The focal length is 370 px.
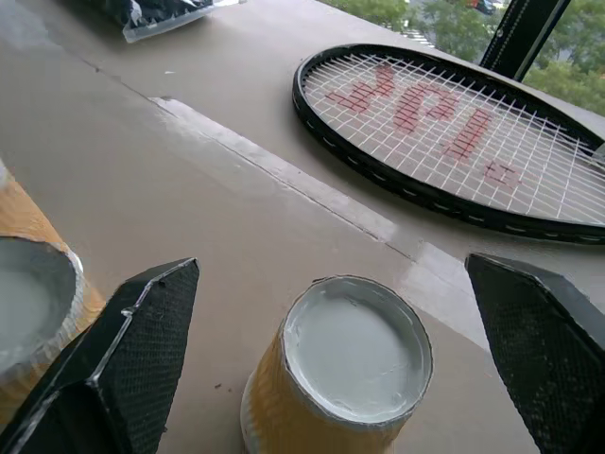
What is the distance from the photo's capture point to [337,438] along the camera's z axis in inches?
4.35

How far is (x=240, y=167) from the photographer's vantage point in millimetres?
287

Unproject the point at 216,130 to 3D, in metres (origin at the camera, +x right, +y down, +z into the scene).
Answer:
(-0.069, -0.082, 0.314)

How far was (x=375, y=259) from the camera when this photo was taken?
244 mm

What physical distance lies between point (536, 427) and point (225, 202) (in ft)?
0.72

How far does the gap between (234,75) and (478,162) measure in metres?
0.25

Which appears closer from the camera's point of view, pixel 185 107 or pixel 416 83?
pixel 185 107

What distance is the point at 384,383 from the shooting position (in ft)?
0.37

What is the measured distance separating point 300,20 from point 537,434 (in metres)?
0.55

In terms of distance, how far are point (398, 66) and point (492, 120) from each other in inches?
4.86

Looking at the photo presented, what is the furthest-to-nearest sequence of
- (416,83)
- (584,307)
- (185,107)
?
1. (416,83)
2. (185,107)
3. (584,307)

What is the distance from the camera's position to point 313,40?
46.5 centimetres

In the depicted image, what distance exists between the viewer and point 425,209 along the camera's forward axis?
282 mm

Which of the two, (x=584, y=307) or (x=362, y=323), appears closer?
(x=584, y=307)

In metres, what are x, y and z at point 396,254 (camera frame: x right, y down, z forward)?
(0.066, 0.019, 0.248)

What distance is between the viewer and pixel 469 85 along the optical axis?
0.42 metres

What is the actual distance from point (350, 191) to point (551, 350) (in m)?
0.22

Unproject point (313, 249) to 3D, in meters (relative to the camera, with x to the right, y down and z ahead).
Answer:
(0.010, 0.014, 0.244)

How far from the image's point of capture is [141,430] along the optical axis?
67 mm

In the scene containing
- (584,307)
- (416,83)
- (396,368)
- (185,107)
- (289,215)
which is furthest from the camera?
(416,83)

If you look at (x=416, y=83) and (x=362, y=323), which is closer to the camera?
(x=362, y=323)

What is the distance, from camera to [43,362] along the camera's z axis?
10.6 centimetres

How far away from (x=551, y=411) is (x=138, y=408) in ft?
0.25
